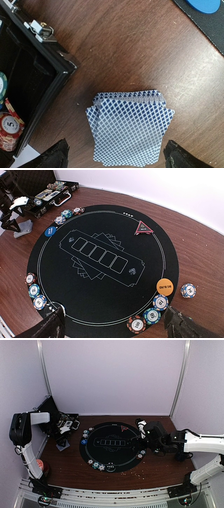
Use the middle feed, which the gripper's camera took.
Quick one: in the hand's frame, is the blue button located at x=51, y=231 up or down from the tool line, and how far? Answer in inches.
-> Up: 0.1 inches.
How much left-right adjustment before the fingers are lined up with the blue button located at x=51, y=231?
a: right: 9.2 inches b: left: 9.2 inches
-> b
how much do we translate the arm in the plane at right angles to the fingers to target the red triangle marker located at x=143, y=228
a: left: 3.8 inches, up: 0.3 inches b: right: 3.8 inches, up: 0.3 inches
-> b
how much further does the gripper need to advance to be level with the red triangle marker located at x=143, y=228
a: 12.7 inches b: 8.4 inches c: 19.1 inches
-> a
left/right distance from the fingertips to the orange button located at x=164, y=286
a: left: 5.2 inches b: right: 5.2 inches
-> b
